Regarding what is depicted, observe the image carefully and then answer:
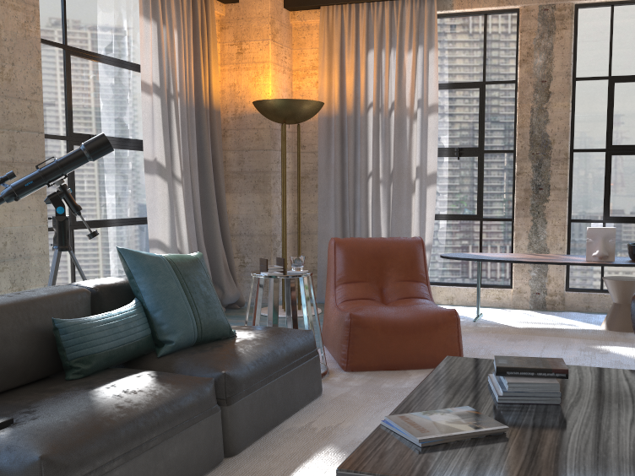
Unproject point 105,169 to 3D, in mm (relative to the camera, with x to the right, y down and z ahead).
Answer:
(-1591, -516, 5754)

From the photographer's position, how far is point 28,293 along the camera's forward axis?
292 centimetres

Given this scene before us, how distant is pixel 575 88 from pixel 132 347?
4.94 m

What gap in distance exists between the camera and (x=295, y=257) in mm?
4255

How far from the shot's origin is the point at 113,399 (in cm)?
253

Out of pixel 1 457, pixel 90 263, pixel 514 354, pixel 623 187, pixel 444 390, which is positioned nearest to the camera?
pixel 1 457

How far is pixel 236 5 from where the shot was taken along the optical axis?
7.09 metres

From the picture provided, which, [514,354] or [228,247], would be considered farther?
[228,247]

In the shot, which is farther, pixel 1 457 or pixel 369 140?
pixel 369 140

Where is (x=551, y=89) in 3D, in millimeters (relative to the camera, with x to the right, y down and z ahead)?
(2066, -1313, 6562)

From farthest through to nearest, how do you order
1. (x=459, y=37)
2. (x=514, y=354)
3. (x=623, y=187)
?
1. (x=459, y=37)
2. (x=623, y=187)
3. (x=514, y=354)

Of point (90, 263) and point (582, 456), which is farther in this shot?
point (90, 263)

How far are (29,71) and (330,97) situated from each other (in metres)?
3.03

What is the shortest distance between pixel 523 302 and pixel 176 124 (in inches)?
135

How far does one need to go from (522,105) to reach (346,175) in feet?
5.73

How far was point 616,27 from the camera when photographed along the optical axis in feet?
21.1

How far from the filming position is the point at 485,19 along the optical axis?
682 cm

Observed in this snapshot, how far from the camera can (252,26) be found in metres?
7.04

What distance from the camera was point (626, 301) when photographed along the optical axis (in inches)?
221

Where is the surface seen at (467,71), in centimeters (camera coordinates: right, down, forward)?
(138, -154, 692)

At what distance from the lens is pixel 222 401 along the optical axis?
9.84 feet

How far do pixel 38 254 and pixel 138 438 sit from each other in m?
2.90

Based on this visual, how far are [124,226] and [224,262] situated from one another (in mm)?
1017
